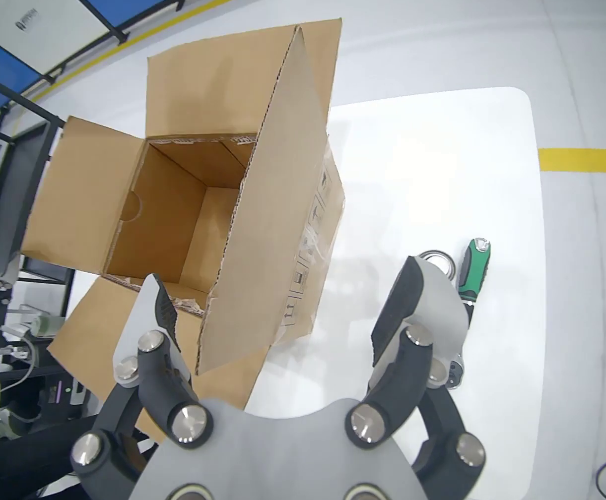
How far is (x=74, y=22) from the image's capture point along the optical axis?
6.338 feet

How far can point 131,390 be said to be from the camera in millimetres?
77

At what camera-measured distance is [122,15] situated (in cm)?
193.4

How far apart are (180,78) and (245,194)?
1.022 ft

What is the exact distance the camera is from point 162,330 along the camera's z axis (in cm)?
8.4

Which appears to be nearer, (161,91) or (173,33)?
(161,91)

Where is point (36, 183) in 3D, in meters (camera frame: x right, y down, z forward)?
(-0.782, -0.195, 0.625)

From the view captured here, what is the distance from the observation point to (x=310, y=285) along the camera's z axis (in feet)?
1.042

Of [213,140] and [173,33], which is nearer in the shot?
[213,140]

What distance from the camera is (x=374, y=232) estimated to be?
1.273 ft

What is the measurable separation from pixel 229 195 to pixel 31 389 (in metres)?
1.671

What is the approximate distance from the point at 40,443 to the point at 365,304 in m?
0.928

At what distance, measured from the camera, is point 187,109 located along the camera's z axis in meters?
0.327

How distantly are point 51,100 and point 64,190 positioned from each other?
3.568m

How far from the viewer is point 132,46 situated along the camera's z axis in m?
2.038

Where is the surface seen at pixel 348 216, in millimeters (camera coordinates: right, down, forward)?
(74, -50, 407)

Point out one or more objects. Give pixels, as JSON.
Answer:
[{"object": "small metal ring", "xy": [437, 258]}]

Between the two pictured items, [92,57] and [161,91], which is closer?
[161,91]
